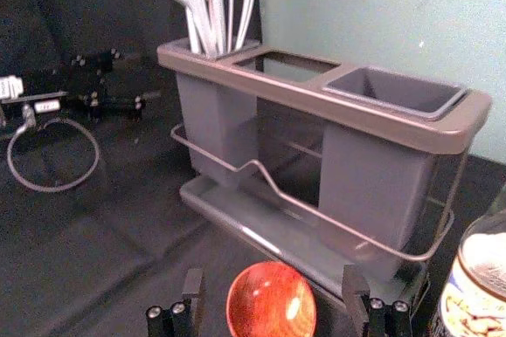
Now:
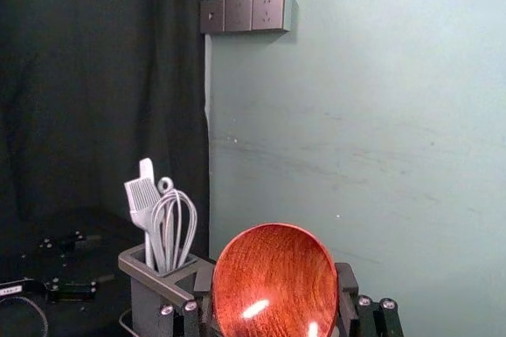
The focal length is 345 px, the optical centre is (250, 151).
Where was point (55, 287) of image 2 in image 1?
[95, 102]
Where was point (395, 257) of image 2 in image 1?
[493, 86]
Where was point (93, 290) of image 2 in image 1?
[137, 106]
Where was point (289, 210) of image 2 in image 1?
[358, 44]
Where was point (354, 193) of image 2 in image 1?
[447, 9]
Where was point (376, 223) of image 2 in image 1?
[473, 46]
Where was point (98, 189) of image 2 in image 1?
[139, 35]
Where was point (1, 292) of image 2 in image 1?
[37, 108]
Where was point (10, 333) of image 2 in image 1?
[68, 160]
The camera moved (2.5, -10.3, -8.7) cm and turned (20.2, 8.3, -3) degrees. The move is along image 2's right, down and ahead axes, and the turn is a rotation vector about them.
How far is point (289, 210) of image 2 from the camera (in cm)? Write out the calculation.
In image 1: (358, 44)
Lens distortion: small
Without the rotation = (358, 44) rotated by (-20.2, -8.3, 3) degrees = (303, 174)
Parallax in y = 174 - 210 = -36 px
Pixels from centre = 174 - 151 = 23 px
Depth = (focal length × move down - pixels from centre × move ahead) / parallax = (345 × (-10.3) - 23 × (-8.7)) / (-36) = (-3553.5 - (-200.1)) / (-36) = -3353.4 / (-36) = 93.2 cm
